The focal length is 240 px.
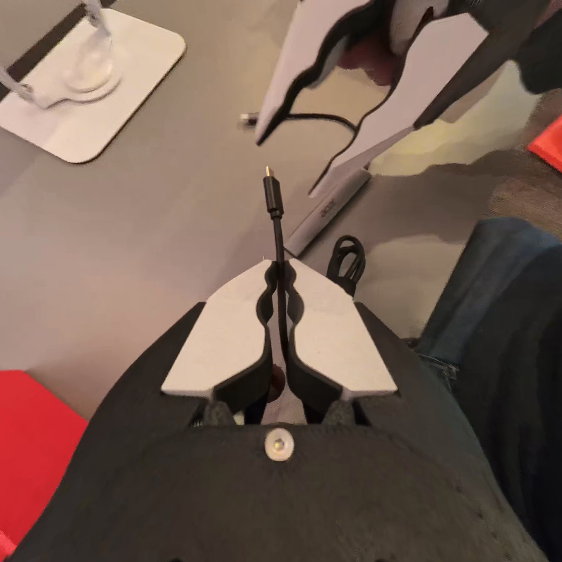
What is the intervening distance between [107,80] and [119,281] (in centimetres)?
26.6

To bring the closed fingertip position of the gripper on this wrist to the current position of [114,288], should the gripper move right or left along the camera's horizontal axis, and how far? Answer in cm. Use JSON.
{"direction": "left", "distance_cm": 17.1}

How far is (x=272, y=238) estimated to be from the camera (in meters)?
0.245

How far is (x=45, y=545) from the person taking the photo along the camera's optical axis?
40 millimetres

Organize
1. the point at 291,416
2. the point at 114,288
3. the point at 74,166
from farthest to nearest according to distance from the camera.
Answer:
the point at 74,166, the point at 114,288, the point at 291,416

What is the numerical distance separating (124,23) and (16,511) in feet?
1.725

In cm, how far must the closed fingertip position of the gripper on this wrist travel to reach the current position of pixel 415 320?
15.3

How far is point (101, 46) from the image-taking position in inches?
12.36

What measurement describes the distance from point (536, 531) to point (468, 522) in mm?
230

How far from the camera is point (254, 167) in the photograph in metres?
0.267

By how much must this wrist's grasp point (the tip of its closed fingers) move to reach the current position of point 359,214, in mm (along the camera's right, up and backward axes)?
(81, 59, -104)

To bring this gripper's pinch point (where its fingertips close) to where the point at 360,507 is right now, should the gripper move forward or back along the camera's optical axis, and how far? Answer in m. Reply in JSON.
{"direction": "back", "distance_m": 0.102}

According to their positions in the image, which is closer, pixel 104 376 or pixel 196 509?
pixel 196 509

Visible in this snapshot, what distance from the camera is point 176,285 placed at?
0.783 ft

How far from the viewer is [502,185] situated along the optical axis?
1001 mm

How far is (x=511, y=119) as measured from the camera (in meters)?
0.263

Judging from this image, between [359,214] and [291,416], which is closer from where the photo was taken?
[291,416]

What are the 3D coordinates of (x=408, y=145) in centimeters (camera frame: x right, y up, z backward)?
(14.2, 15.0, -26.2)

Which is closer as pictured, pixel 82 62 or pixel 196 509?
pixel 196 509

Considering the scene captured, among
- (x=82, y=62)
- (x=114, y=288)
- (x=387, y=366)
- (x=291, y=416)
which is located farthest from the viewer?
(x=82, y=62)

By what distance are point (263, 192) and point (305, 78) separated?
13.6 cm

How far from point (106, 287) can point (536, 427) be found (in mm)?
389

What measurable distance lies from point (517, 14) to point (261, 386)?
0.181 metres

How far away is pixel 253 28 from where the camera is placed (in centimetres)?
31.9

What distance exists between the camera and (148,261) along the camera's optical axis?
0.246 m

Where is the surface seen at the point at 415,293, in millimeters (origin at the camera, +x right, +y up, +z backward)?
(128, -12, -224)

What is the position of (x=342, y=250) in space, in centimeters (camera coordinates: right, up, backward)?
(5.6, 2.8, -21.5)
